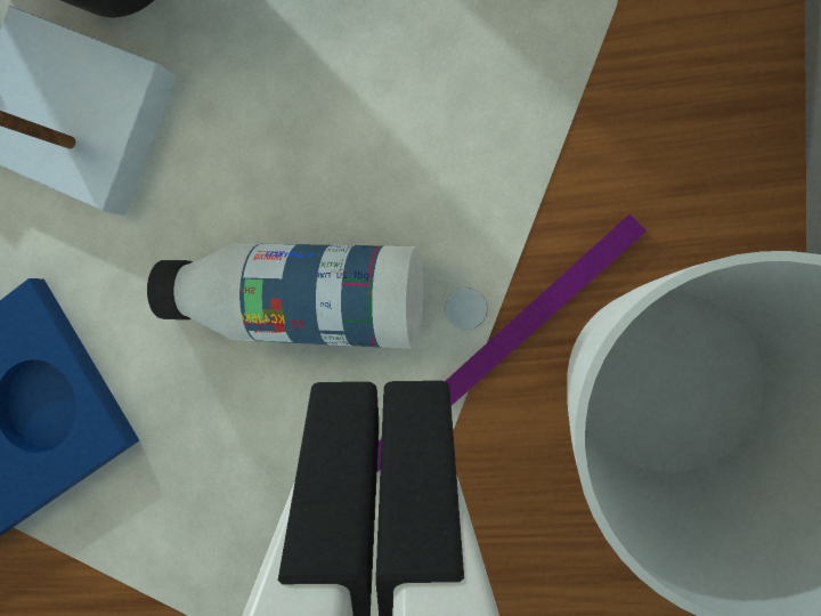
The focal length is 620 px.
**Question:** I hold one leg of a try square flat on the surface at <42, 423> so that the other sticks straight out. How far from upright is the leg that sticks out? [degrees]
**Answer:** ~0 deg.

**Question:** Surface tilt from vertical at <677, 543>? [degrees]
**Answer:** ~3 deg.

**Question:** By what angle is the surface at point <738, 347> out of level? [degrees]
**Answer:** ~0 deg.

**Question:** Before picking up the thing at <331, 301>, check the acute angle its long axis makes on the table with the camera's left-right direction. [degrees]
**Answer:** ~2 deg.

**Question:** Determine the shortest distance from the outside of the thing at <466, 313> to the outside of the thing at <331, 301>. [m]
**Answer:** ~0.011 meters.

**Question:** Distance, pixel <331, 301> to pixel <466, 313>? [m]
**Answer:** ~0.072 meters.

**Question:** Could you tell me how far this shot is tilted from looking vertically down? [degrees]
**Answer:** ~10 deg.

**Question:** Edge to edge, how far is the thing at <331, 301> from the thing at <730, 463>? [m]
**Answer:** ~0.070 meters.

